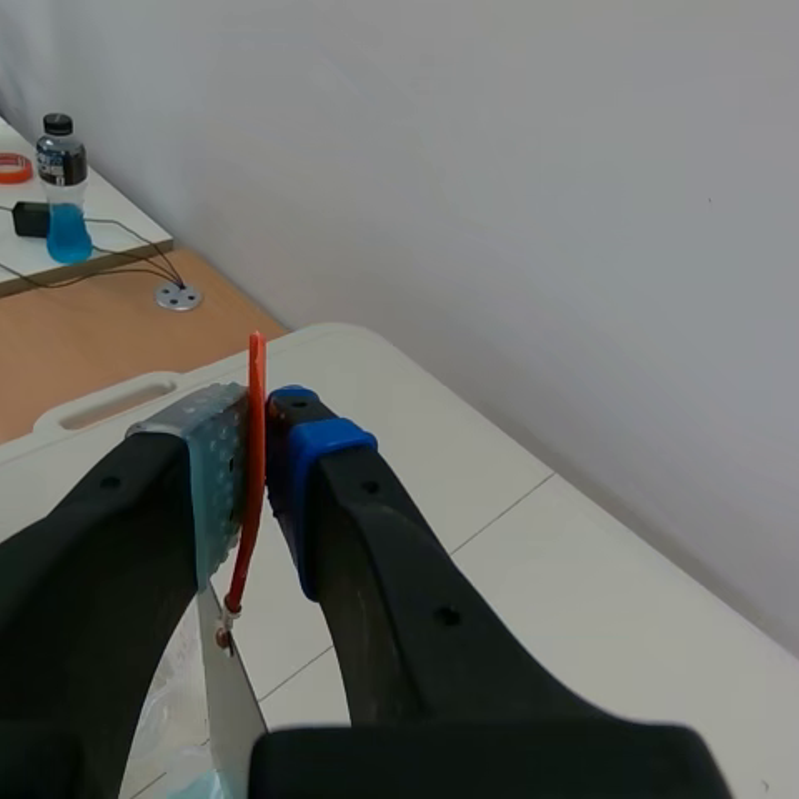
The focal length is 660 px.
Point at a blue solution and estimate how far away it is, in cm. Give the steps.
Location: (70, 240)
Edge pixels: (61, 203), (73, 262)
Size in pixels = √((73 − 61)² + (262 − 203)²) = 60 px
Actual size ≈ 9.1 cm
Depth = focal length × actual size / size in pixels = 660 × 9.1 / 60 = 100.1 cm
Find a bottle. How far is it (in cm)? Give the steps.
Location: (59, 150)
Edge pixels: (56, 113), (74, 262)
Size in pixels = √((74 − 56)² + (262 − 113)²) = 150 px
Actual size ≈ 22.3 cm
Depth = focal length × actual size / size in pixels = 660 × 22.3 / 150 = 98.1 cm
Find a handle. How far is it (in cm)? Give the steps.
Location: (100, 406)
Edge pixels: (36, 430), (179, 376)
Size in pixels = √((179 − 36)² + (430 − 376)²) = 153 px
Actual size ≈ 12.8 cm
Depth = focal length × actual size / size in pixels = 660 × 12.8 / 153 = 55.2 cm
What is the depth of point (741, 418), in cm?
56.9
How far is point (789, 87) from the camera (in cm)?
46.0
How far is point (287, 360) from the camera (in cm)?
62.3
